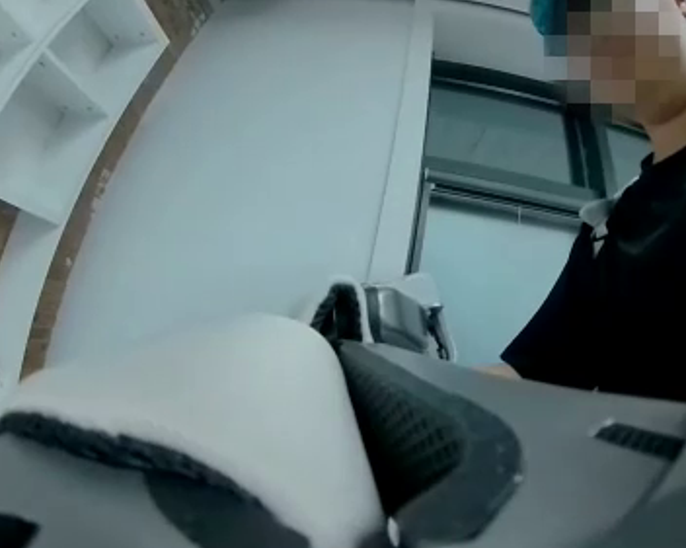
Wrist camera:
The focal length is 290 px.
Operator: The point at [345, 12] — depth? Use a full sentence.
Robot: From the viewpoint of this photo, the point at [345, 12] is 103.0 cm away.
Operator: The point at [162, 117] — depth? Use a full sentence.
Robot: The camera's distance to the point at [162, 117] comes out to 97.1 cm.
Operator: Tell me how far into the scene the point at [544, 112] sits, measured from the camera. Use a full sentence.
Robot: The estimated depth of the point at [544, 112] from the camera is 136.2 cm.
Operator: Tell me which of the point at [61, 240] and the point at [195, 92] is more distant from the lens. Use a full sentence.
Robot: In this photo, of the point at [61, 240] and the point at [195, 92], the more distant one is the point at [195, 92].
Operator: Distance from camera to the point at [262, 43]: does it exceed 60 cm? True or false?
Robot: true
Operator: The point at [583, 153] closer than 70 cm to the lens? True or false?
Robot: false
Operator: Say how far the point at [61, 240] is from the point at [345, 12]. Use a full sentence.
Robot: The direct distance between the point at [61, 240] and the point at [345, 12] works out to 155.7 cm.
